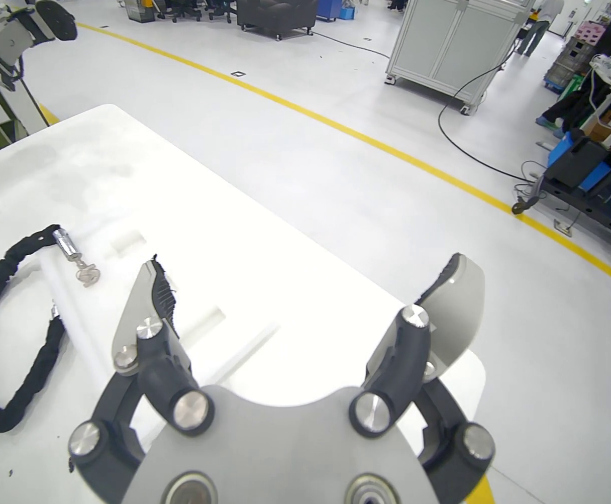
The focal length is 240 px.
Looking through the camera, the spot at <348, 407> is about 0.2 feet away.
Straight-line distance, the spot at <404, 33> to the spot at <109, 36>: 11.8 feet.
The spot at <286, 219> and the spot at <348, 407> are 3.9 feet apart.
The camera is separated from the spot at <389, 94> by 7.7 feet.
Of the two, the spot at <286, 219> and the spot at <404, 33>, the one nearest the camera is the spot at <286, 219>.
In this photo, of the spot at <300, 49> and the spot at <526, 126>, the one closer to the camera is the spot at <526, 126>.
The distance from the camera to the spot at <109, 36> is 8.8 feet.
